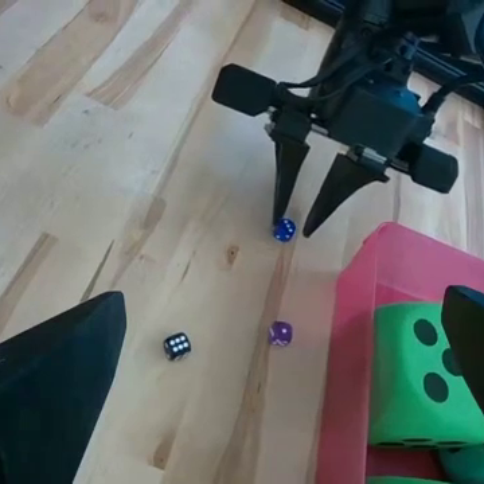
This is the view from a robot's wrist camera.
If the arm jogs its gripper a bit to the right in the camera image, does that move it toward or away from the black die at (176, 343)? Away from.
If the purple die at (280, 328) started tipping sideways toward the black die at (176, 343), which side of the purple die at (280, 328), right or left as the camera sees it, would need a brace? Left.
